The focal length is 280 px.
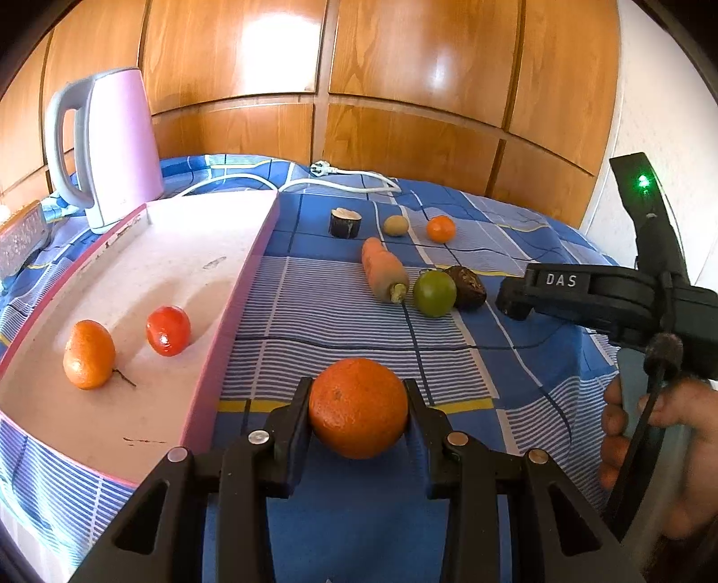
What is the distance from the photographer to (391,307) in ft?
0.658

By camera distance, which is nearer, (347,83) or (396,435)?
(396,435)

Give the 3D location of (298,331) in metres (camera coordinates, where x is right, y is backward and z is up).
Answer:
(-0.036, -0.168, -0.012)

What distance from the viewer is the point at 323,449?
4.43 inches

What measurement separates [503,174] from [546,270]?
1.760 ft

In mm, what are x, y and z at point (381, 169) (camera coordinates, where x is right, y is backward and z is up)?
(48, -491, 283)

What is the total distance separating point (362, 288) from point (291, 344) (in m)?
0.081

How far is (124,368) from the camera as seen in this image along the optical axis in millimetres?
120

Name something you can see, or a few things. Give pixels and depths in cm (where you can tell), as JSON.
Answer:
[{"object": "red tomato", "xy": [168, 331], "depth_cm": 12.2}, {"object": "tangerine", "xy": [89, 354]}, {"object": "white power cable", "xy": [356, 189]}, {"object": "pink tray", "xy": [234, 314], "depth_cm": 14.4}, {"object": "pink kettle", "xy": [112, 148]}]

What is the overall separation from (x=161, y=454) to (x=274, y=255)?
0.614 ft

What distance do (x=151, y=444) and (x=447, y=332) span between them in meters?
0.193

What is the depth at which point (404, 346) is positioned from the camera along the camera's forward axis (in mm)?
171

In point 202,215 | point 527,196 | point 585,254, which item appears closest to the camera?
point 202,215

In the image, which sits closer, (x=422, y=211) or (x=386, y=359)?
(x=386, y=359)

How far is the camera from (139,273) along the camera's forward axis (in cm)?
19.0

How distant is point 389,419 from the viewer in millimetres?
87

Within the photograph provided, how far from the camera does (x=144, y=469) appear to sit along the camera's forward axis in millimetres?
82

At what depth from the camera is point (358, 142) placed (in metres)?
0.452
